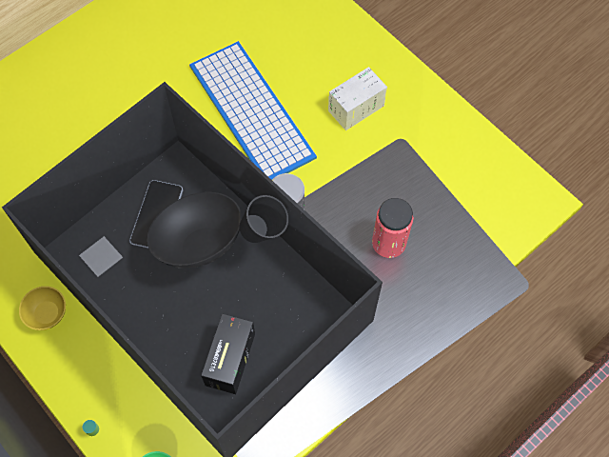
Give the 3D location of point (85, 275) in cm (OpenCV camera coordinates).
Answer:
(-45.4, 9.7, 179.3)

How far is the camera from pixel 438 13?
3.030m

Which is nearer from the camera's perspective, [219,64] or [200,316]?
[200,316]

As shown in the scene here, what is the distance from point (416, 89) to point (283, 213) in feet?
1.765

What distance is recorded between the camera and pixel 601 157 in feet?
9.165

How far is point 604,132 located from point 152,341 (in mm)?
1773

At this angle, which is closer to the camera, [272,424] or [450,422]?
[272,424]

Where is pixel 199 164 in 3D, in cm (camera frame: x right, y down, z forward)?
(-23.1, -14.1, 190.2)

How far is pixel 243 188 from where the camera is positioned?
70.90 inches

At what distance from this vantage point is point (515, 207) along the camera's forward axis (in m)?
1.866

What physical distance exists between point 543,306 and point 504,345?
0.176 metres

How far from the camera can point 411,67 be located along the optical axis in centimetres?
201.6

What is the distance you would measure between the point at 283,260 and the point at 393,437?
853mm

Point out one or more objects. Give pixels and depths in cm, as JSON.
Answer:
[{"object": "cup", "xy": [264, 219], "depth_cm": 169.8}, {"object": "tile", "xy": [101, 256], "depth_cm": 180.8}]

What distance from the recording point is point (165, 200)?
1856 millimetres

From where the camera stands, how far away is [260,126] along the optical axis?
6.328 ft

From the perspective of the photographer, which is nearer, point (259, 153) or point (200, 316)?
point (200, 316)

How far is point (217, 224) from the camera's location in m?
1.767
